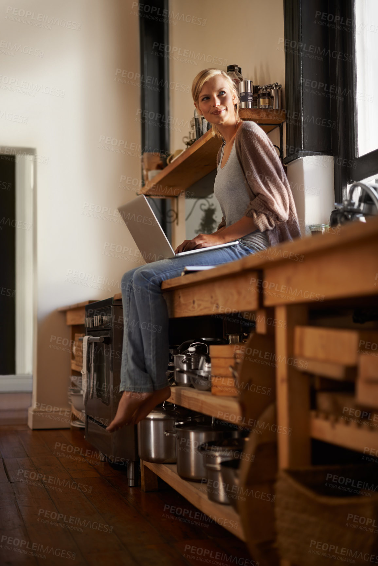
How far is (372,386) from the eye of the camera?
89 centimetres

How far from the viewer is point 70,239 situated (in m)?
3.82

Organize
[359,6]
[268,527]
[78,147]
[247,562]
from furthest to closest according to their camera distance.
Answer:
[78,147] > [359,6] > [247,562] > [268,527]

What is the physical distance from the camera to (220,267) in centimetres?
131

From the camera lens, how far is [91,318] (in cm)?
278

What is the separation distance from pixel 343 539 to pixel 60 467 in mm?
1774

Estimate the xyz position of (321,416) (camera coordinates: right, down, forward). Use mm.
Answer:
(258, 260, 1088)

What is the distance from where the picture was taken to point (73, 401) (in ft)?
11.0

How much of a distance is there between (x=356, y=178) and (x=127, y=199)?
2139mm

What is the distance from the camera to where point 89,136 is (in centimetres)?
393

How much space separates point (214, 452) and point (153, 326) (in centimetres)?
45

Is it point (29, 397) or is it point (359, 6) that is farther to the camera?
point (29, 397)

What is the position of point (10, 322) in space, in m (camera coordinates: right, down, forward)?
(-1.29, 0.29, 4.04)

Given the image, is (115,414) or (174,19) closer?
(115,414)

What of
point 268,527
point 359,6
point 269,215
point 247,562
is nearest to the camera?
point 268,527

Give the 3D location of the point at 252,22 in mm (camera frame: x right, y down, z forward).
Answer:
(309, -1262, 2707)

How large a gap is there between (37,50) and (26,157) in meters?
0.74

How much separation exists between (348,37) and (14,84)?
8.22ft

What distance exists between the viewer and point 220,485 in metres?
1.46

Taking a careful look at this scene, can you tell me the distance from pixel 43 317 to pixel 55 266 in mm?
349

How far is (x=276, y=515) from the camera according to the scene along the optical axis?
1021mm

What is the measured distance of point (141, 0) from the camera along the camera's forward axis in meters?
4.08

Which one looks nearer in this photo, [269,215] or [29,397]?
[269,215]
